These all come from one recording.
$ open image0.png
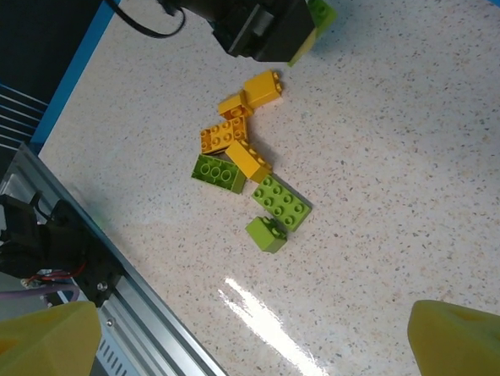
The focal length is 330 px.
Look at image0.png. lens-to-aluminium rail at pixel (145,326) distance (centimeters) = 41.7
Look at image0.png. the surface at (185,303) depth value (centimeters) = 39.5
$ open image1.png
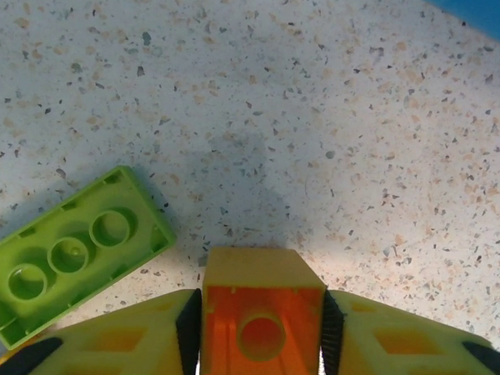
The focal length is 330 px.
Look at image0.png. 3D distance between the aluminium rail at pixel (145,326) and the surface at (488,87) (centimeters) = 45.2
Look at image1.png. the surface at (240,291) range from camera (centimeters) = 8.1
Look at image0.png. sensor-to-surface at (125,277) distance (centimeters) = 45.2
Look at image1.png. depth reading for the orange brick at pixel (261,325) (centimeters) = 8.1
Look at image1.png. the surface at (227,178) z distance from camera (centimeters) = 12.2
